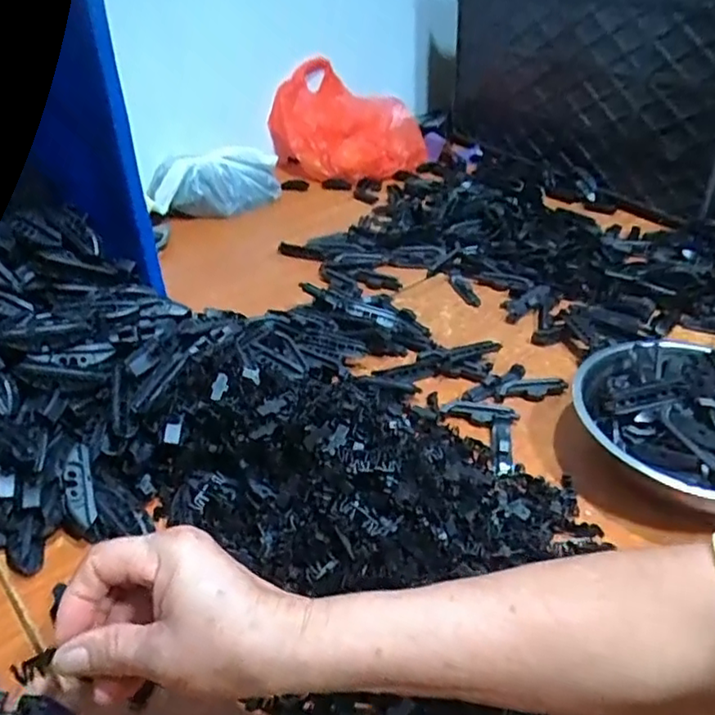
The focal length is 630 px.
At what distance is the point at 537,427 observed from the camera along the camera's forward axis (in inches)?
23.67

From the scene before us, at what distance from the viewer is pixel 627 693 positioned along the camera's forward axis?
29.1cm

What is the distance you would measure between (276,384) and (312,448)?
8.7 cm

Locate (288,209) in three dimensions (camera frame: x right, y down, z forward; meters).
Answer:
(-0.120, -0.258, 1.098)

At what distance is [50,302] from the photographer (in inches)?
22.65

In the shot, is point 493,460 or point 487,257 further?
point 487,257

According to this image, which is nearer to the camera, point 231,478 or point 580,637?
point 580,637

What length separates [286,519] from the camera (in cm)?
46.1

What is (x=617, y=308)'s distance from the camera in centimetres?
75.2

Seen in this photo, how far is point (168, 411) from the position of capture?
1.717 ft

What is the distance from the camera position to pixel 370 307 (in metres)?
0.738

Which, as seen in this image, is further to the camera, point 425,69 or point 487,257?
point 425,69

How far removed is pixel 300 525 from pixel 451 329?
14.27 inches

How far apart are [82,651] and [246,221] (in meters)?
0.804

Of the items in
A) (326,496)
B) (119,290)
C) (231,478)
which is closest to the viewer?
(326,496)

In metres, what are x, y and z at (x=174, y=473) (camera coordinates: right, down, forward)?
(-0.155, 0.098, 0.534)

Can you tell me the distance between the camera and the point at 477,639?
297 millimetres

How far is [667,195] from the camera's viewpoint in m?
1.015

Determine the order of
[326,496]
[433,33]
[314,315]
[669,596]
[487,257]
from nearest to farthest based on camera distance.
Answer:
[669,596]
[326,496]
[314,315]
[487,257]
[433,33]

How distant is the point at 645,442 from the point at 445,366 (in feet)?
0.714

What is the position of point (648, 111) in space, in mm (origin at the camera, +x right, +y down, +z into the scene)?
(458, -387, 993)

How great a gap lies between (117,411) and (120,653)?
254mm

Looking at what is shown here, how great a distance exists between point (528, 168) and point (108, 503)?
3.223 feet
